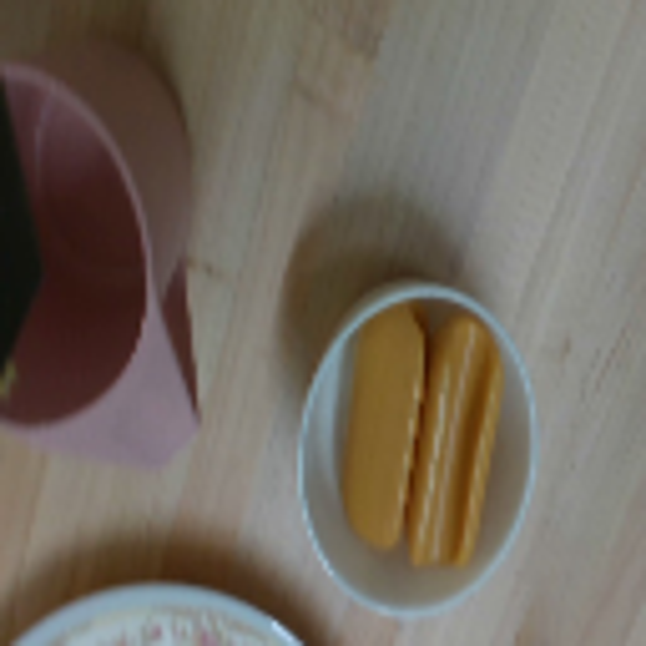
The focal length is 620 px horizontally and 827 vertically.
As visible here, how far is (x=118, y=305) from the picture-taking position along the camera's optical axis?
286 millimetres

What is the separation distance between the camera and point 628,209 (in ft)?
0.993

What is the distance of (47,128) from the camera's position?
287mm

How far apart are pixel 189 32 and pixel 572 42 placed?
0.172 m

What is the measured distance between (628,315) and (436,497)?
0.120 meters

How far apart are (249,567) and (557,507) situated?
6.67 inches

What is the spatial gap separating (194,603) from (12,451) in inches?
4.26

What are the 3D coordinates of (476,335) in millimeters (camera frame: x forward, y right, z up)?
(282, 69, -5)

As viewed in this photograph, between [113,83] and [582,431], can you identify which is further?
[582,431]

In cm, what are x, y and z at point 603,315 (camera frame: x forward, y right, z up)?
(31.5, 14.0, 0.2)

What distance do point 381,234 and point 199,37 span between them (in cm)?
10.7

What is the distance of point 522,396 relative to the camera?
0.944 ft

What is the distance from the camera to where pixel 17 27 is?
0.276 metres

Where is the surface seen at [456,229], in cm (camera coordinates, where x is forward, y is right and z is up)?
(30.3, 6.5, 3.3)

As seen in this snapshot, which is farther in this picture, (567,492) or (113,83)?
(567,492)

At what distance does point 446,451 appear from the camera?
294mm

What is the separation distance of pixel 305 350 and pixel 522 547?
14.8 centimetres

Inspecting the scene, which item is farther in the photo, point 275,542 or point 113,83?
point 275,542

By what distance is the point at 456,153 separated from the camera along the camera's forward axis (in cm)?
29.6

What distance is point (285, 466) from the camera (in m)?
0.332

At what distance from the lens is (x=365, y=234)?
30.3 cm
